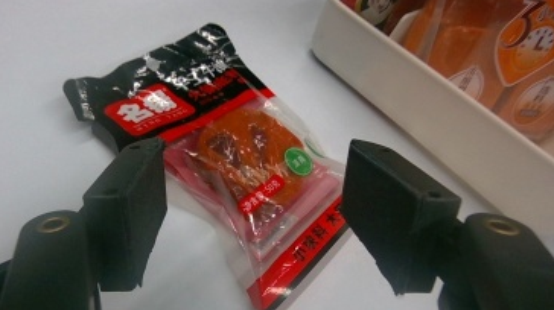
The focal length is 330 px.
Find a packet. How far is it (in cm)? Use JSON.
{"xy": [183, 94], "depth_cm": 19.5}
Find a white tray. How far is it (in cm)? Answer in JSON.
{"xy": [501, 164], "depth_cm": 19.5}
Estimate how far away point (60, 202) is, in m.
0.153
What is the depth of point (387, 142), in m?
0.234
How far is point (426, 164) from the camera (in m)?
0.231
